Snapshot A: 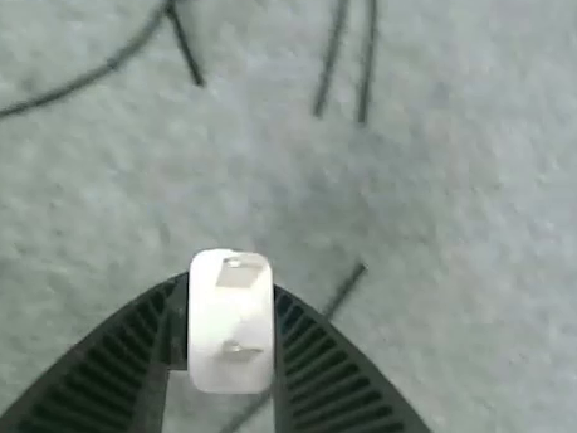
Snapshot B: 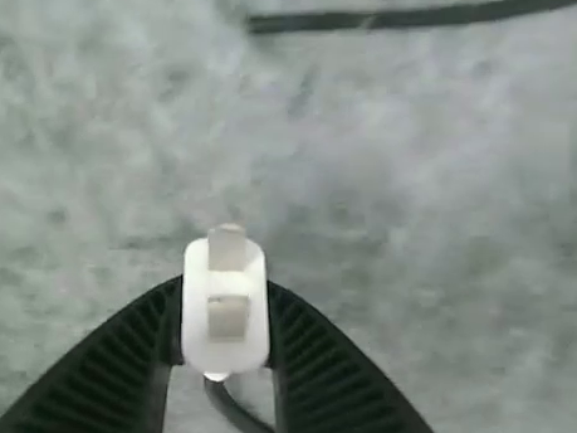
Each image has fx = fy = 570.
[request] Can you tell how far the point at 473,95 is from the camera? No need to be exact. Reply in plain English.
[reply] Somewhere near 5 inches.
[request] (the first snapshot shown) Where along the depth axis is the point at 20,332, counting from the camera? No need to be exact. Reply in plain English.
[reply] That's 11 inches.
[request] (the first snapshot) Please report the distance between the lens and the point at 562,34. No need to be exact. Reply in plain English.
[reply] About 15 inches.
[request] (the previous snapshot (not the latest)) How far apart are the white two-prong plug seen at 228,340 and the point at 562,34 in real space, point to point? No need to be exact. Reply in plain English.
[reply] I'd say 14 inches.
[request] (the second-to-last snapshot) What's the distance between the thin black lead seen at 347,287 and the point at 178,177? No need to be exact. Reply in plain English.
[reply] Around 5 inches, point to point.
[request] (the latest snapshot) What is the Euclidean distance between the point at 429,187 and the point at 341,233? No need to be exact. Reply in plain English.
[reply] Somewhere around 1 inch.
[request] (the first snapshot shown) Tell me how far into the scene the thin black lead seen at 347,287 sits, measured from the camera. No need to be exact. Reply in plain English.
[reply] It's 13 inches away.
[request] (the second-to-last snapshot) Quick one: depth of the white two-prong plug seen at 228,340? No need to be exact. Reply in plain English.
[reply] Close to 5 inches.
